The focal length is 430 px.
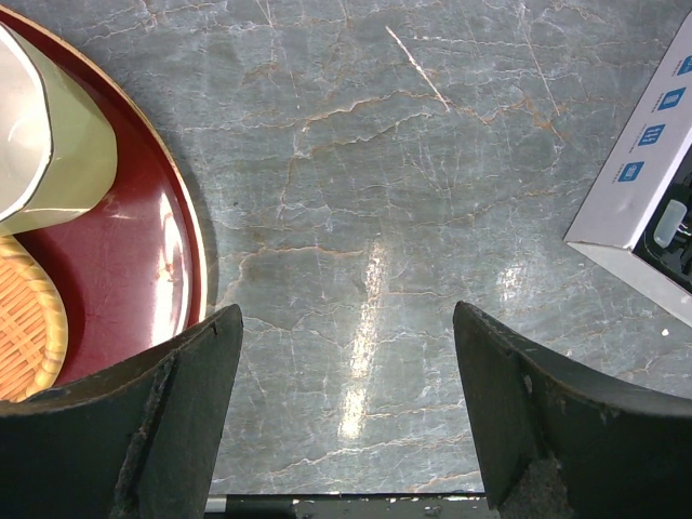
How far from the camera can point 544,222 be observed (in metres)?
0.324

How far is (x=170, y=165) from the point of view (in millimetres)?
233

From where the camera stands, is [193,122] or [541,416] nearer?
[541,416]

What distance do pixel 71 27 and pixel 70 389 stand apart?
0.247 metres

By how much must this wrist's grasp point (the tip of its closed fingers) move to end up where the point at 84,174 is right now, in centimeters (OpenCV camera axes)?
(-11.3, -5.6, 3.1)

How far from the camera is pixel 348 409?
0.308 meters

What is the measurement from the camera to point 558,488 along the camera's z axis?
0.247 feet

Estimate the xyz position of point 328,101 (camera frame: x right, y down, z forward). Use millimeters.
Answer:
(-16, -104, 275)

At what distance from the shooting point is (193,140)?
0.260 m

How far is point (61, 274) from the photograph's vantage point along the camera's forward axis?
0.249m

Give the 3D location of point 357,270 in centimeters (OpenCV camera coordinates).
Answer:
(0.4, 0.7, 29.5)

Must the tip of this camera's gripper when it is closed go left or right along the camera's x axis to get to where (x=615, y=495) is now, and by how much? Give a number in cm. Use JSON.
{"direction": "right", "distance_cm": 4.1}

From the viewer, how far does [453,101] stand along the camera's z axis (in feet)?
0.965

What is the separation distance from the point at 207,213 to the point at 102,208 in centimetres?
5.9

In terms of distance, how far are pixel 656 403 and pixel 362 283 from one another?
23.6 centimetres

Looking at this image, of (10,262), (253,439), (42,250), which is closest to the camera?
(10,262)

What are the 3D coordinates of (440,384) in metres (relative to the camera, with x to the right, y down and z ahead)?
(0.068, 0.094, 0.323)

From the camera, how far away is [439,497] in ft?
1.104

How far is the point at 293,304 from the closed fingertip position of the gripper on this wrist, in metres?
0.145

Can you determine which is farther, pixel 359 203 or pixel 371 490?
pixel 371 490

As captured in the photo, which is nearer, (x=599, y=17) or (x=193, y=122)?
(x=193, y=122)

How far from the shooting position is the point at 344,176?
0.933 feet

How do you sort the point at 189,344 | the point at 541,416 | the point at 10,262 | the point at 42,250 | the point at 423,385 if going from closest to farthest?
the point at 541,416 < the point at 189,344 < the point at 10,262 < the point at 42,250 < the point at 423,385

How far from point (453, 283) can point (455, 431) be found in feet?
0.391

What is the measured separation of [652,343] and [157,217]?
407 mm

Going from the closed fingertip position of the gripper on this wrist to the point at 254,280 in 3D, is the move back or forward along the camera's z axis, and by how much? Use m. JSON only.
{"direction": "forward", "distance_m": 0.131}

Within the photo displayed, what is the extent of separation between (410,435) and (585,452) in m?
0.277
